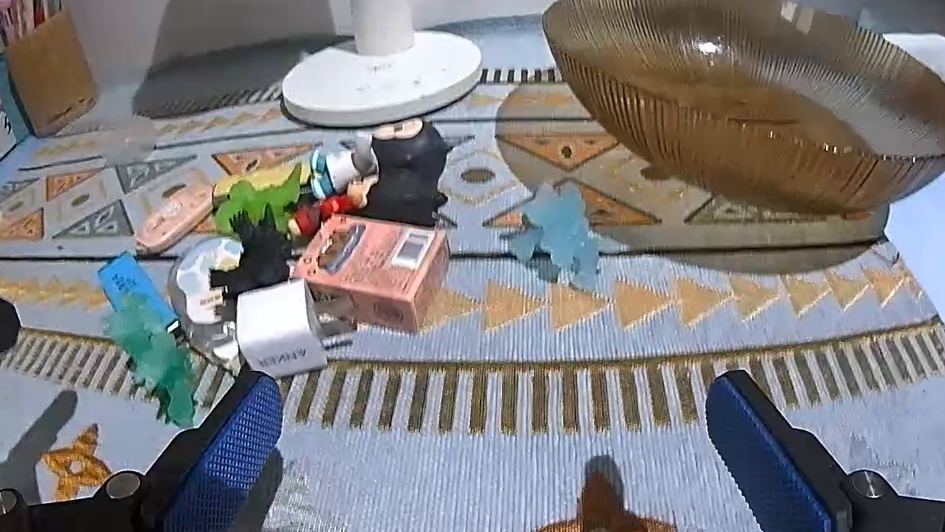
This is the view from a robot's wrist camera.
1. Please state how far the white charger at pixel (278, 329) has to travel left/right, up/down and forward/back, in directions relative to the camera, to get to the green dinosaur at pixel (155, 358). Give it in metres.
0.04 m to the left, 0.01 m down and 0.02 m back
2. Does the pale blue dinosaur at pixel (564, 235) come in narrower than 0.021 m?
No
3. Looking at the frame, which way is the green dinosaur at pixel (155, 358) from the pale blue dinosaur at pixel (564, 235), up or down?
Down
4. Tell me the move, in the camera's own directions (left/right, up/down, forward/back), that brings the black figurine at pixel (407, 168) to where the green dinosaur at pixel (155, 358) is. Give it in metres.
0.08 m to the left, 0.07 m down and 0.09 m back
5. To bring the green dinosaur at pixel (155, 358) to the pale blue dinosaur at pixel (564, 235), should the robot move it toward the left or the right side of the image?
Right
